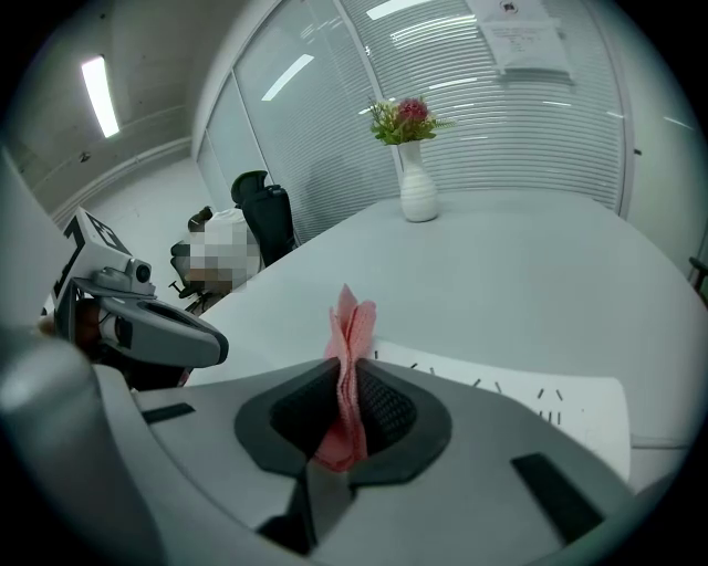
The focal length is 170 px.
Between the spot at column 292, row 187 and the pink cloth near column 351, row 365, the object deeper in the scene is the spot at column 292, row 187.
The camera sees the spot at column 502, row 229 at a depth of 264 millimeters.
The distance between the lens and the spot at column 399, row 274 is 251 millimeters.
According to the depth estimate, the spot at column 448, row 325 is 152 millimeters from the camera.
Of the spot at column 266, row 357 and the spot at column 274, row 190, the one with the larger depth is the spot at column 274, row 190.
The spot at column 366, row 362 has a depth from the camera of 98 millimeters.
